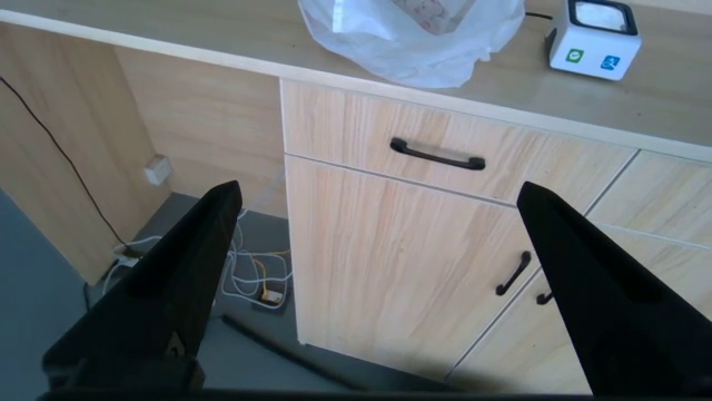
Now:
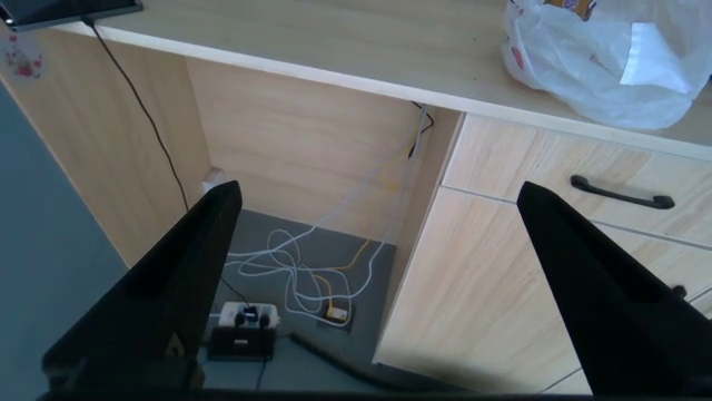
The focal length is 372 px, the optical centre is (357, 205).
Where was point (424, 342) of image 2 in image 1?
[333, 319]
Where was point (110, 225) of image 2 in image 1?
[33, 205]
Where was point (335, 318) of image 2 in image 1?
[270, 300]
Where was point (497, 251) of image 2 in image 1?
[358, 220]
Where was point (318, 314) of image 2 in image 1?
[253, 297]
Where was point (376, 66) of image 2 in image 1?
[201, 35]
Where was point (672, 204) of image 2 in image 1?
[483, 165]
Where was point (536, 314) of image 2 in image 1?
[418, 286]
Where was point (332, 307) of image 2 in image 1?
[266, 290]
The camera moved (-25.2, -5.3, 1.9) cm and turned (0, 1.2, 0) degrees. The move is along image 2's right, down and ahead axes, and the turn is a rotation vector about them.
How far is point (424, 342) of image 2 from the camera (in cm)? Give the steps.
Same point in image 1: (333, 319)
Lens distortion: small
With the camera's turn undone = (333, 319) rotated by (0, -1.2, 0) degrees = (325, 319)
Parallax in x = 325 - 424 = -99 px
Pixels from centre = 325 - 357 = -32 px
Depth = (focal length * move right - pixels from centre * move ahead) / parallax = (372 * (-25.2) - (-32) * 1.9) / (-99) = (-9374.4 - (-60.8)) / (-99) = -9313.6 / (-99) = 94.1 cm
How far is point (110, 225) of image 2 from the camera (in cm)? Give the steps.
Same point in image 1: (33, 205)
Lens distortion: small
With the camera's turn undone = (33, 205) rotated by (0, -1.2, 0) degrees = (19, 205)
Parallax in x = 19 - 110 = -91 px
Pixels from centre = 19 - 357 = -338 px
Depth = (focal length * move right - pixels from centre * move ahead) / parallax = (372 * (-25.2) - (-338) * 1.9) / (-91) = (-9374.4 - (-642.2)) / (-91) = -8732.2 / (-91) = 96.0 cm
